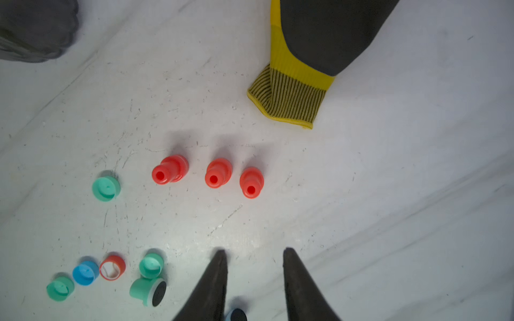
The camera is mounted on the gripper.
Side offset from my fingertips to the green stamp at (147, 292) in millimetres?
120 mm to the left
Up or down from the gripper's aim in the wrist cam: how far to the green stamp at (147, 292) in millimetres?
129 mm down
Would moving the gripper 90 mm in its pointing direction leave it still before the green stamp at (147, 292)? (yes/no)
no
